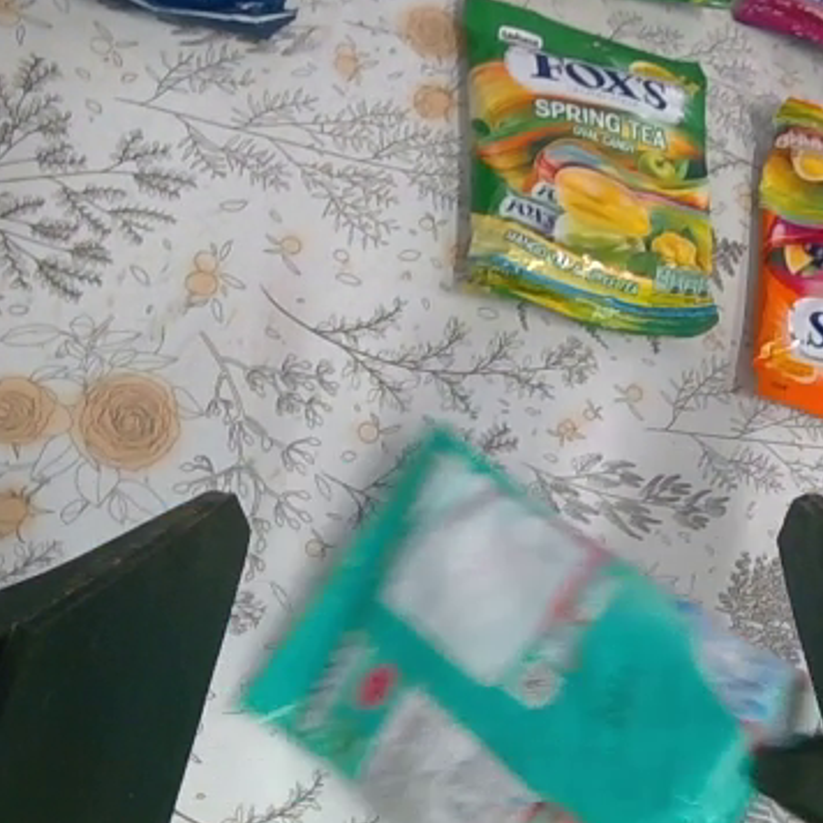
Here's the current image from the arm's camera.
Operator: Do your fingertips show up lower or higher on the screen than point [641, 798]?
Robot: The fingertips are higher in the image.
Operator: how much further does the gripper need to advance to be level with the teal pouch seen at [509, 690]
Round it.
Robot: About 4 cm along the axis.
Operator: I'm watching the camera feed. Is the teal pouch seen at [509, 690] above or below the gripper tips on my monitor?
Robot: In the picture, the teal pouch seen at [509, 690] is below the gripper tips.
